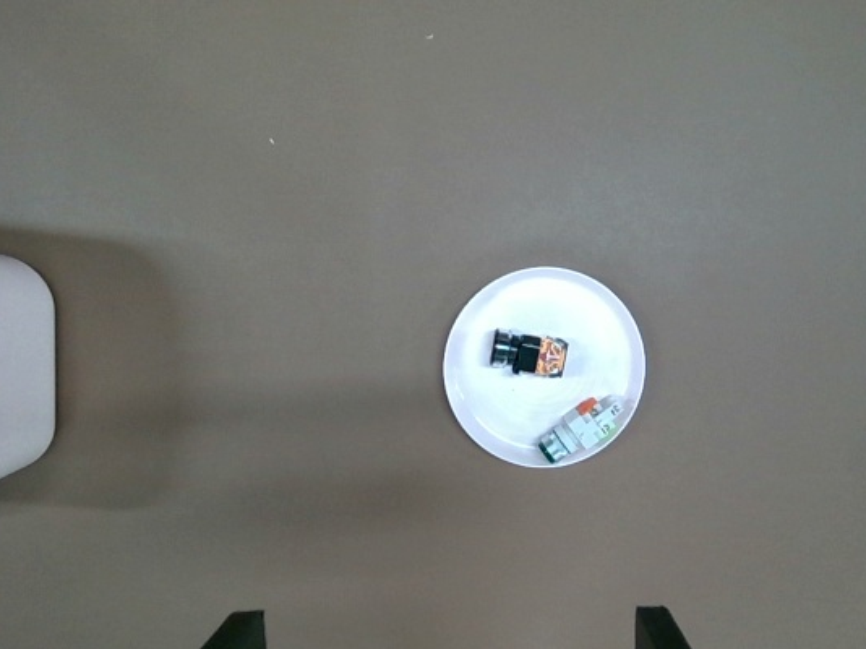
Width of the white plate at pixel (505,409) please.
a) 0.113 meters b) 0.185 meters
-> b
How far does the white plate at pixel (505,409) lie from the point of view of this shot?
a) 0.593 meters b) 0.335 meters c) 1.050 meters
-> a
